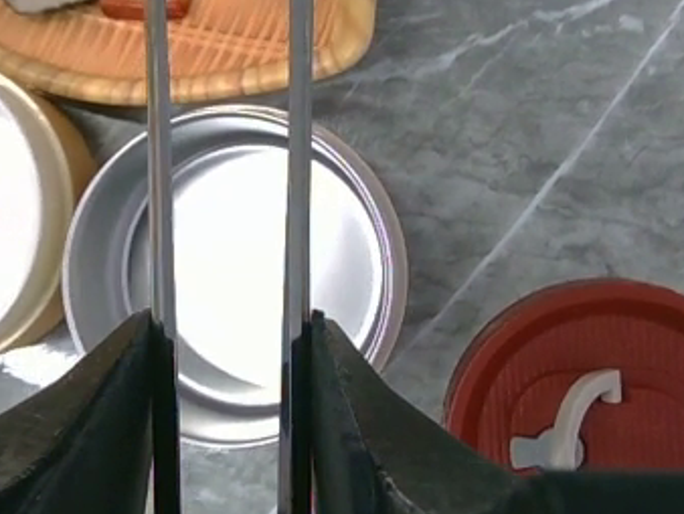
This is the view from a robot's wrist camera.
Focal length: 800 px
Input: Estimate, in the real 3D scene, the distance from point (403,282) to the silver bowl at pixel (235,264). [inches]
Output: 2.9 inches.
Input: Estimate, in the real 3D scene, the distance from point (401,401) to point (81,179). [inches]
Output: 8.5 inches.
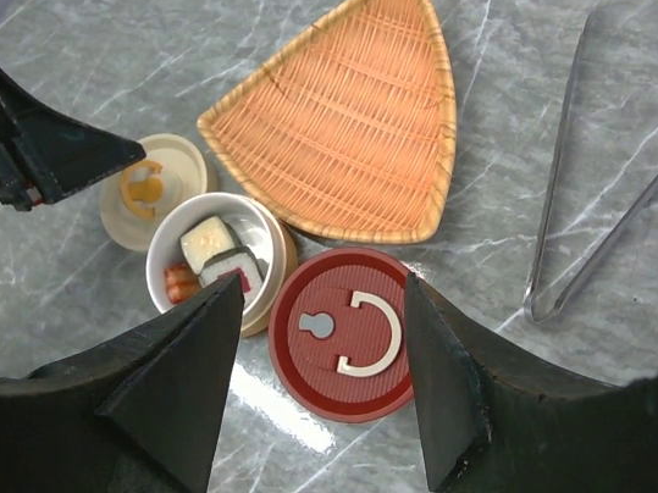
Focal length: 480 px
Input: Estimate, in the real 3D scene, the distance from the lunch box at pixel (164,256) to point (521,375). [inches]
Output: 14.2 inches.
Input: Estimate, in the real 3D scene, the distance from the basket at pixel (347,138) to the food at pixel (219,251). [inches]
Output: 5.8 inches.
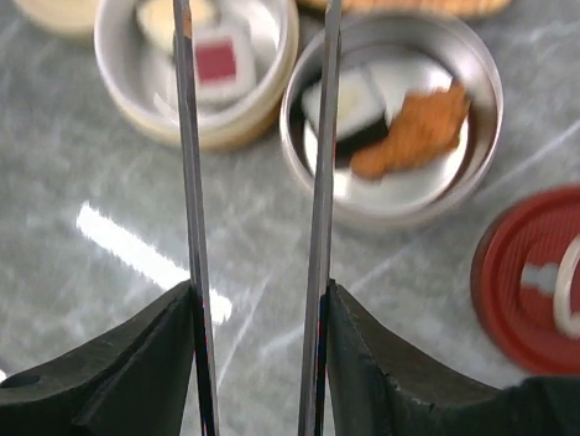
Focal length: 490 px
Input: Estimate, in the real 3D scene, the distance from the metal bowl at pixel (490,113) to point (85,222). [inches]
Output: 10.2 inches.
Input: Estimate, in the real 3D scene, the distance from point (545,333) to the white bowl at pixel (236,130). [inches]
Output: 8.2 inches.
